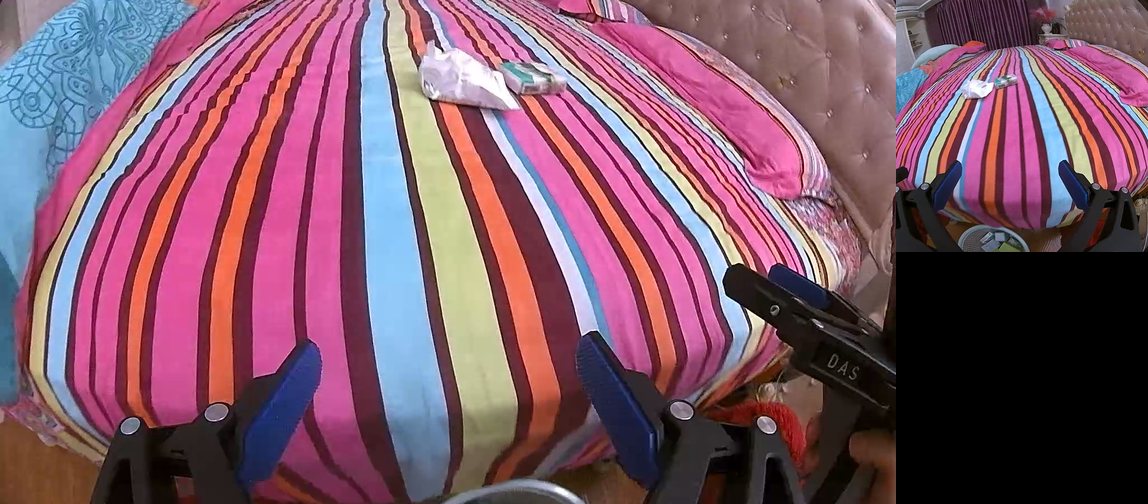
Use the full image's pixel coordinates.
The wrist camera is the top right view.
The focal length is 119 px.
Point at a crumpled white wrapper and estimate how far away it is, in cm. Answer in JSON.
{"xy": [978, 89], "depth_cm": 32.3}
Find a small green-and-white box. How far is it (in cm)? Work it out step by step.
Pixel: (1006, 81)
Edges: (994, 84), (1017, 77)
Size in the image = √((1017 - 994)² + (84 - 77)²) = 24 px
True size ≈ 7.2 cm
Depth = focal length · true size / size in the image = 119 · 7.2 / 24 = 35.7 cm
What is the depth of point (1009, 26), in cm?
194.6
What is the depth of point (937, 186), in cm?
6.4
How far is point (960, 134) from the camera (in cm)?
24.1
